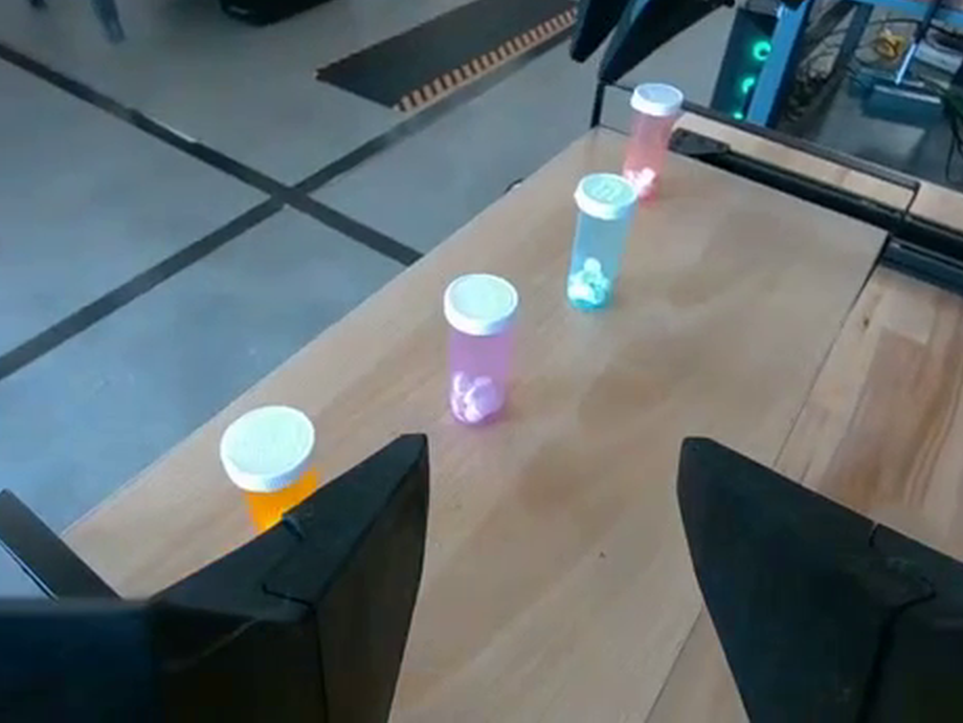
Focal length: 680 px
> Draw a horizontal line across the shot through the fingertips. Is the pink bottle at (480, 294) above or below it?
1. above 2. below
1
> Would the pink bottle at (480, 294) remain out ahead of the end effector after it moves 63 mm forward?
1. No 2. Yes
2
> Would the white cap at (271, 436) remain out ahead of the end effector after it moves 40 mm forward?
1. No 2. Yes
2
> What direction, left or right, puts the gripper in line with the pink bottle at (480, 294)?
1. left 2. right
1
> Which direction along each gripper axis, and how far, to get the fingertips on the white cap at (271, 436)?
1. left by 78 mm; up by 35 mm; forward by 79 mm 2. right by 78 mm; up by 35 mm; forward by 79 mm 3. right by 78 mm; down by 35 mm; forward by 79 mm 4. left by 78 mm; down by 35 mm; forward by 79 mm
4
